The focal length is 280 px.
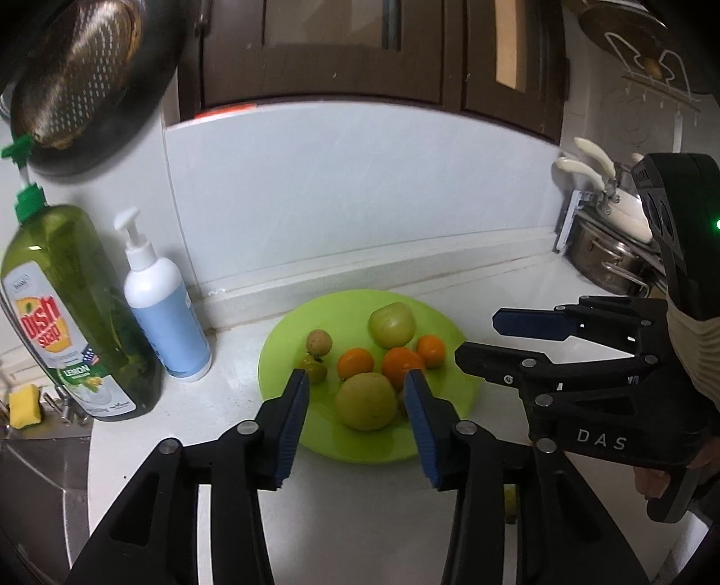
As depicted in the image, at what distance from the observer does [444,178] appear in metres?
0.336

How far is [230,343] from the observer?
303 millimetres

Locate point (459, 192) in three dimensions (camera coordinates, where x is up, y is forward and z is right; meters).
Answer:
(0.165, 0.359, 0.149)

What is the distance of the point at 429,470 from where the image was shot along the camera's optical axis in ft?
0.219

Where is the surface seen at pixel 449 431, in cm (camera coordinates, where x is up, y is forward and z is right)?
(-3.7, 7.2, 2.7)

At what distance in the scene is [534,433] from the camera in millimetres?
77

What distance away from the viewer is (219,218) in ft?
0.845

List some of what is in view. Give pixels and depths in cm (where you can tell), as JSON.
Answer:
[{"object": "green apple", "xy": [393, 324], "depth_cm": 27.3}, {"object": "big yellow-green fruit", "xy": [365, 401], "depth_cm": 19.8}, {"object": "worktop", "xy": [225, 405], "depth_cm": 23.8}, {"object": "green plate", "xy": [454, 397]}]

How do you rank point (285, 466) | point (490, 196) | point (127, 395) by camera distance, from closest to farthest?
point (285, 466)
point (127, 395)
point (490, 196)

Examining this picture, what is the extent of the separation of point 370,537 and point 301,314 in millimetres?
242

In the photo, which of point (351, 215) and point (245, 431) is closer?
point (245, 431)

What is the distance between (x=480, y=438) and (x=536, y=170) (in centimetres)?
52.7

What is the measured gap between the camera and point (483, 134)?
31.1cm

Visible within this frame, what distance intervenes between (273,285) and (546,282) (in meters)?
0.467

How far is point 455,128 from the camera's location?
29.2 cm

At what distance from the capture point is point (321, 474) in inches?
7.58

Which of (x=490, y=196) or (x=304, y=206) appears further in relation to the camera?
(x=490, y=196)

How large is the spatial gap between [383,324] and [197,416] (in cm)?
21.0
